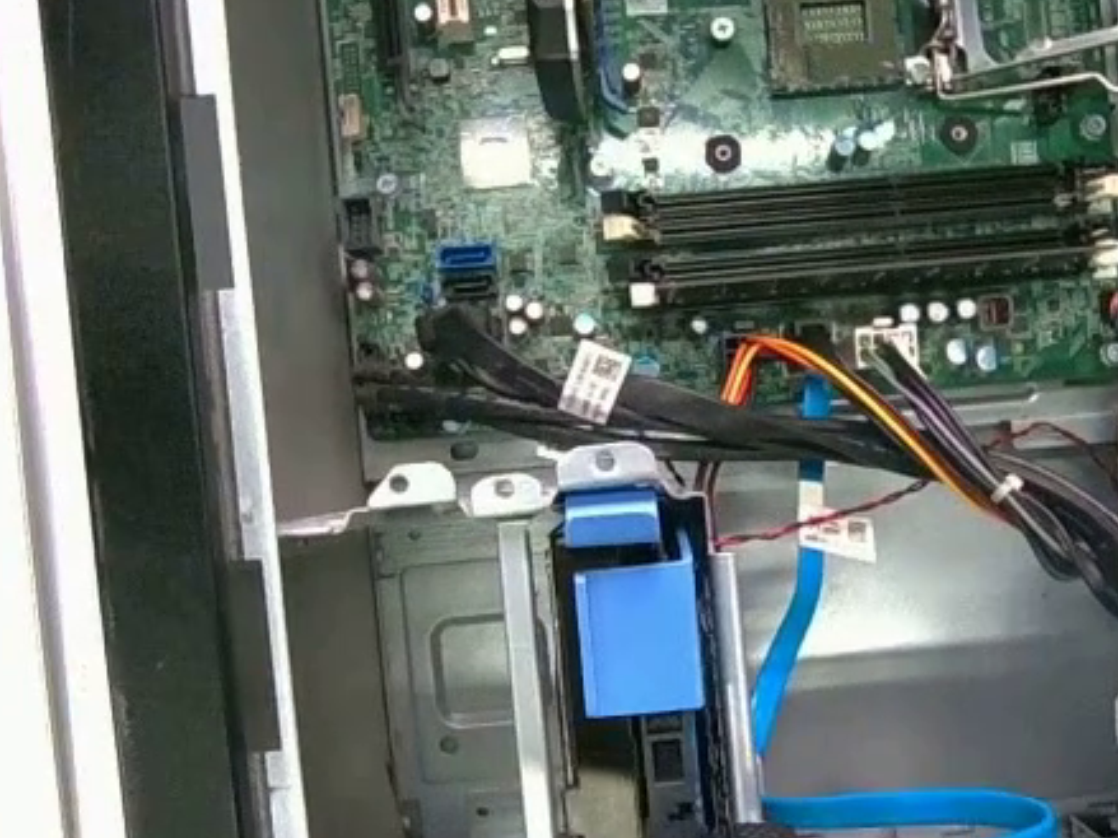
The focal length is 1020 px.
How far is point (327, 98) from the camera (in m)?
0.31
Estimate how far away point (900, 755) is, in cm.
33.8
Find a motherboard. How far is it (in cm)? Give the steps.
Location: (640, 115)
Edges: (334, 126), (1111, 126)
Apparent size = 1111 - 334 = 777 px
Actual size ~ 24.3 cm
Depth = focal length * actual size / apparent size = 1020 * 24.3 / 777 = 31.9 cm
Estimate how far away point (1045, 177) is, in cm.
31.0
